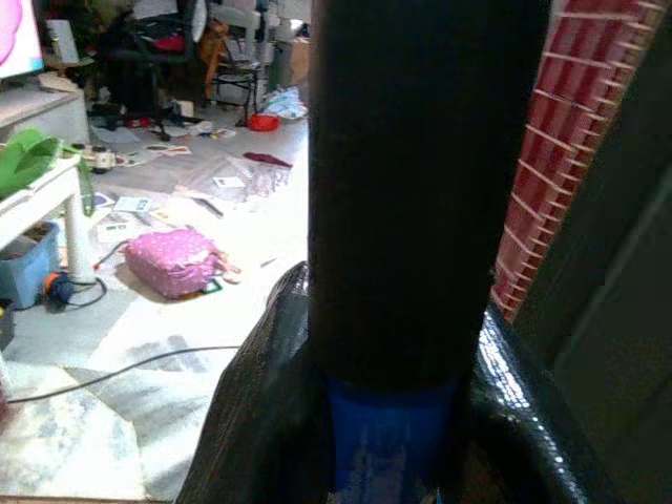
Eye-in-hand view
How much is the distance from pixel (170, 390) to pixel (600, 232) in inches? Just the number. 38.5
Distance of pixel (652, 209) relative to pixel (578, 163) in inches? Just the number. 4.6
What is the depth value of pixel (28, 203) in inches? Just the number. 37.9
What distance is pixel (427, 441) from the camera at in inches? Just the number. 2.5
